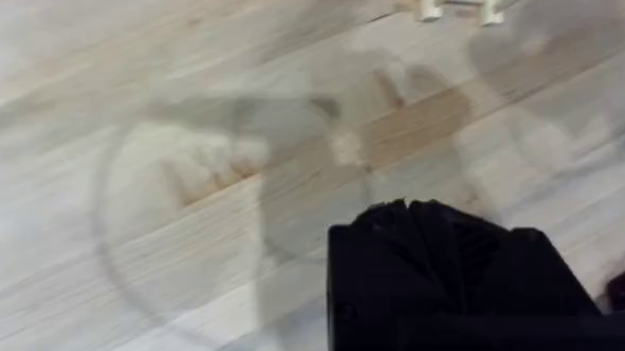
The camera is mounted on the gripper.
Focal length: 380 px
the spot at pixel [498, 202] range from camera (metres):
0.416
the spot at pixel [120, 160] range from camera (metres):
0.345
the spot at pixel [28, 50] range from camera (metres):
0.325
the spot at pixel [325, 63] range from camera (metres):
0.374
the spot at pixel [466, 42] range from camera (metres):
0.401
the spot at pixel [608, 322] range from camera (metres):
0.105
